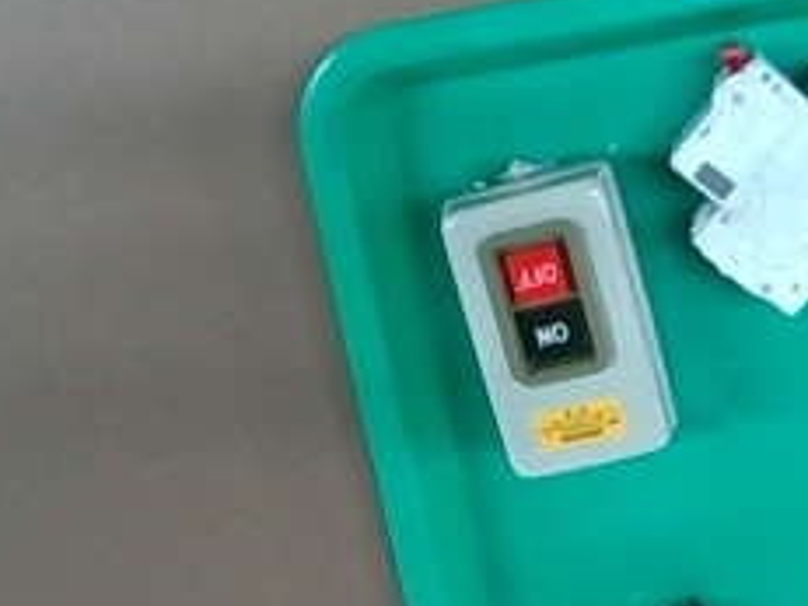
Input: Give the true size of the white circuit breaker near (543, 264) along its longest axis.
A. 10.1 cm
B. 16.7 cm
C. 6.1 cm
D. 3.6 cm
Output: A. 10.1 cm
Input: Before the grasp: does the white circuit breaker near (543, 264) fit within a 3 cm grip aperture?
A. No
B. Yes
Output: A. No
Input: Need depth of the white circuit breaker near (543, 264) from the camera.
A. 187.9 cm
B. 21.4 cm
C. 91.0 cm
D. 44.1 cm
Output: D. 44.1 cm
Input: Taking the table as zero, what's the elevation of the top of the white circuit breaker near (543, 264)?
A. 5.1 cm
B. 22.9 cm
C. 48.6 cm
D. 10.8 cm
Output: A. 5.1 cm
